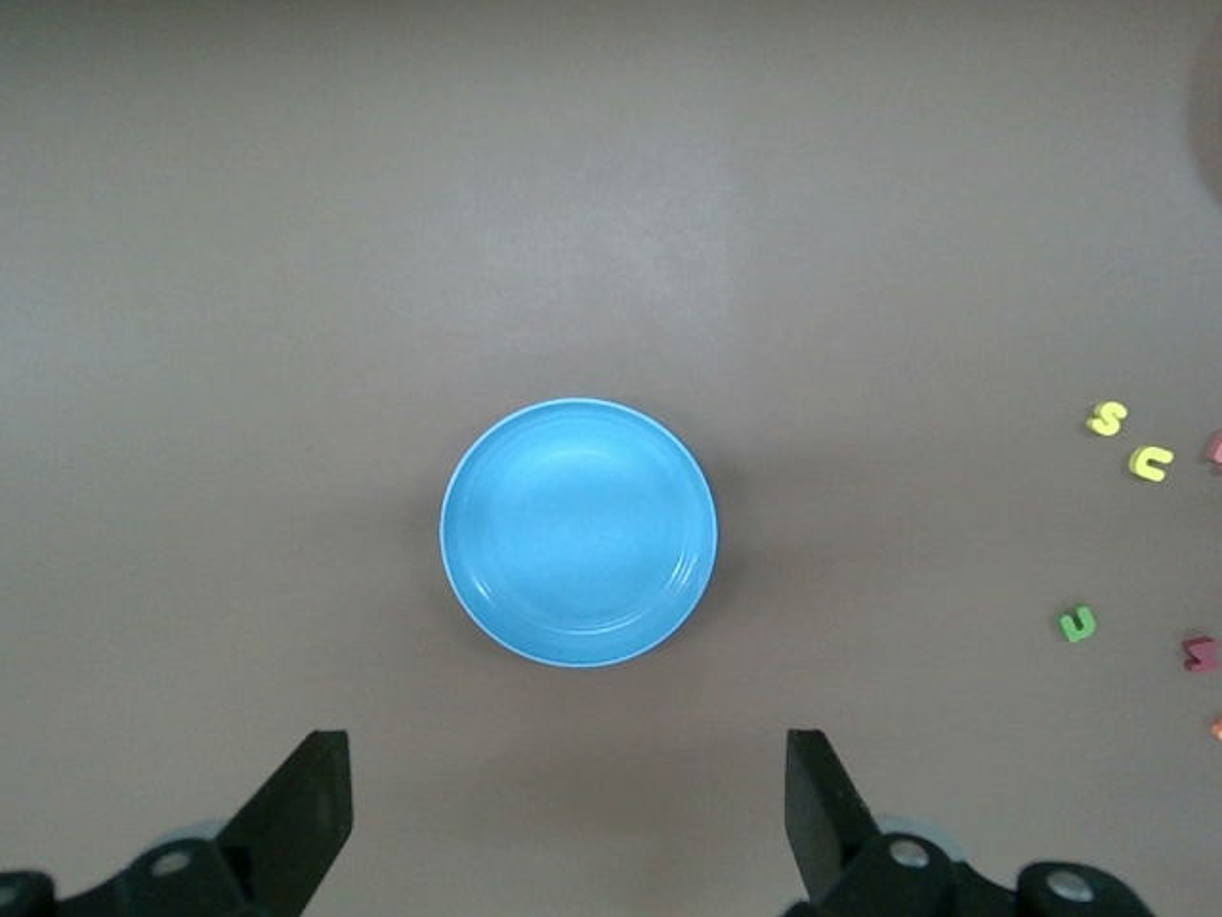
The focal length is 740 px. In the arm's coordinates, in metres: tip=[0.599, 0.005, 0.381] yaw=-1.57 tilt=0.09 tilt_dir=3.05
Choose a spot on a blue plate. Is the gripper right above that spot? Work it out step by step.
Blue plate: at (579, 516)
Where the gripper would land: (607, 458)
Offset right in the image ≈ -0.022 m
Offset up in the image ≈ -0.044 m
Image right, in the arm's axes = (cos(yaw), sin(yaw)) = (cos(-1.57), sin(-1.57)) = (0.001, -1.000)
Image up, in the arm's axes = (-sin(yaw), cos(yaw)) = (1.000, 0.001)
Move = offset right × image right + offset up × image up = -0.022 × (0.001, -1.000) + (-0.044) × (1.000, 0.001) = (-0.044, 0.022) m
New position = tip + move = (0.599, 0.005) + (-0.044, 0.022) = (0.555, 0.027) m
Length of the move = √((-0.044)² + 0.022²) = 0.049 m
Lined up (within 0.02 m)? 0.049 ≥ 0.02, so no
